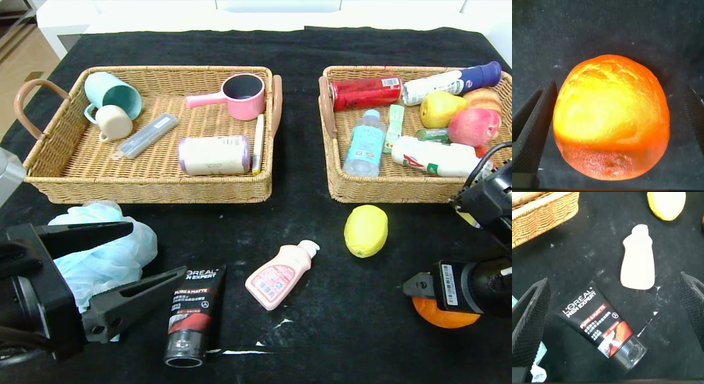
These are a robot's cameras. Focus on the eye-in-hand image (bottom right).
**I'm wondering whether the pink bottle near <639, 266> is less wide than 30 mm. Answer yes or no.**
No

**For the log: distance between the pink bottle near <639, 266> and the lemon near <666, 202> in millimeters?**
142 mm

**nearer the camera? the pink bottle near <639, 266> or the lemon near <666, 202>**
The pink bottle

